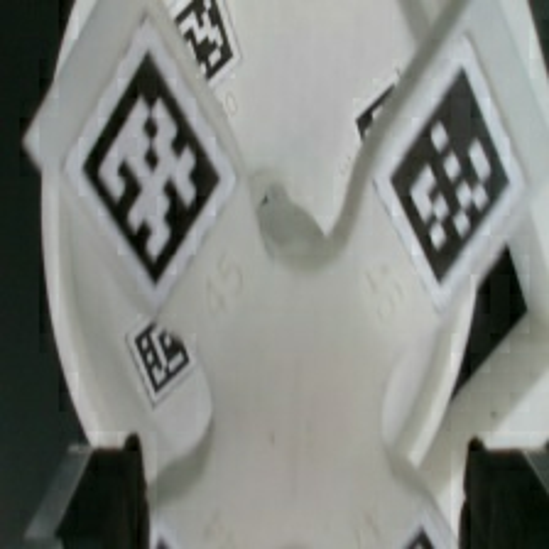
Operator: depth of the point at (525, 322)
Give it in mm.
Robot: about 211 millimeters
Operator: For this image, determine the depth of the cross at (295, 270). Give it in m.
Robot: about 0.088 meters
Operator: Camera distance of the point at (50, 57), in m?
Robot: about 0.176 meters
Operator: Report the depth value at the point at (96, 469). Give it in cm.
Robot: about 7.3 centimeters
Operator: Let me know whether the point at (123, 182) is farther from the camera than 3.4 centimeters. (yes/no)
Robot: yes
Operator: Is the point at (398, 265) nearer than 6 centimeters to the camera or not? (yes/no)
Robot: no
